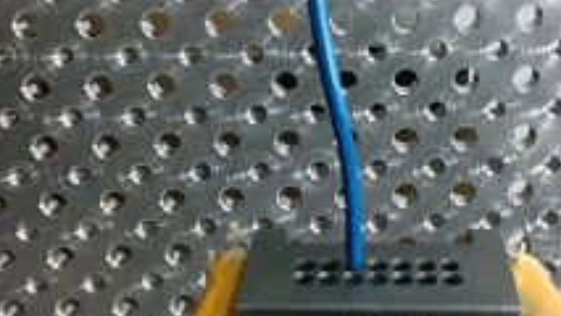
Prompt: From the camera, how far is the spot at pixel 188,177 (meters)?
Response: It's 0.274 m away.

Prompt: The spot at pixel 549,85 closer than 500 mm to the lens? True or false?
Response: True.

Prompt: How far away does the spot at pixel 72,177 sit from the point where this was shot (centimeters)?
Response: It's roughly 27.8 cm from the lens.

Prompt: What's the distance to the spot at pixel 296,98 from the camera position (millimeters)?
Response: Approximately 263 mm.

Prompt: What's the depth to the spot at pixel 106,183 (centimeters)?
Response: 27.7 cm or so.

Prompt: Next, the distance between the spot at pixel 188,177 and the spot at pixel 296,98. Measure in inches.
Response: approx 1.8 in

